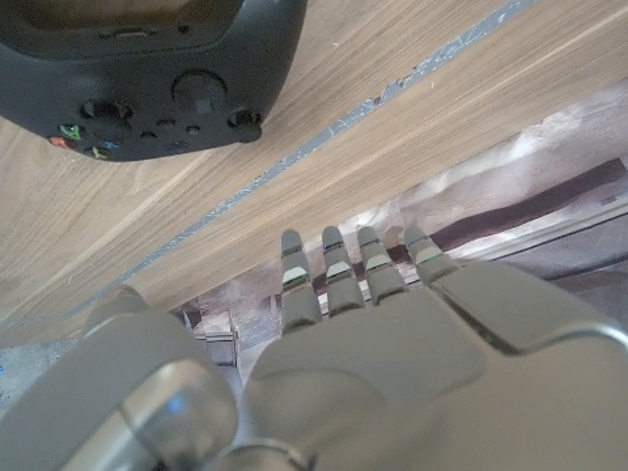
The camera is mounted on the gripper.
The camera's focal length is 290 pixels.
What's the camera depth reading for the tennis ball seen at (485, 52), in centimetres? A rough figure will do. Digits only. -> no tennis ball visible
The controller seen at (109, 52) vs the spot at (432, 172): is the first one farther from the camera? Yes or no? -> no
